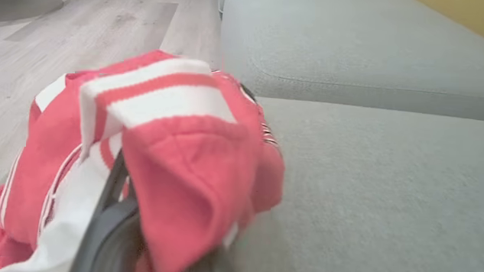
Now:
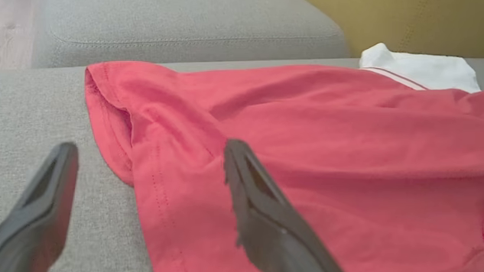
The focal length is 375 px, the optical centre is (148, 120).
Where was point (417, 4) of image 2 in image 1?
out of view
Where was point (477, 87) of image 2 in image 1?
out of view
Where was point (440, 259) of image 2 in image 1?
out of view
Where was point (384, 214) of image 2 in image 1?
out of view
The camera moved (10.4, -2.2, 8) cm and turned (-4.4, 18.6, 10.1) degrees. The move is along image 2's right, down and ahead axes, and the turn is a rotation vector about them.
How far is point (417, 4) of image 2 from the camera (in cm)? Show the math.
Same point in image 1: out of view, so can't triangulate
Depth ≈ 60.9 cm
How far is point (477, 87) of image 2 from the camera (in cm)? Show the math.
Same point in image 1: out of view, so can't triangulate
Depth ≈ 39.4 cm
